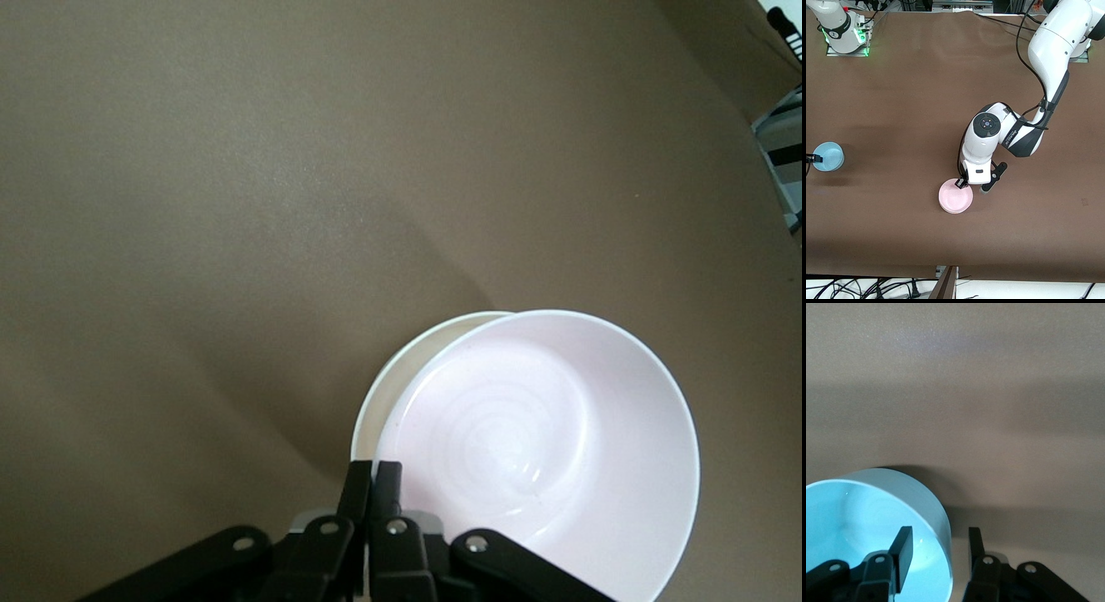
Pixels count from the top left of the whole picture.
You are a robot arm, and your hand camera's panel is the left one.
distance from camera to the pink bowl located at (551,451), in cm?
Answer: 20.4 centimetres
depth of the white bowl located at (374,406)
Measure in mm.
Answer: 225 millimetres
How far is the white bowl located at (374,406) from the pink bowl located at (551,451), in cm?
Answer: 7.9 centimetres
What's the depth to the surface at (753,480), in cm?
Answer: 29.5 centimetres
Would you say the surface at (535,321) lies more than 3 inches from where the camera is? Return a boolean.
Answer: true
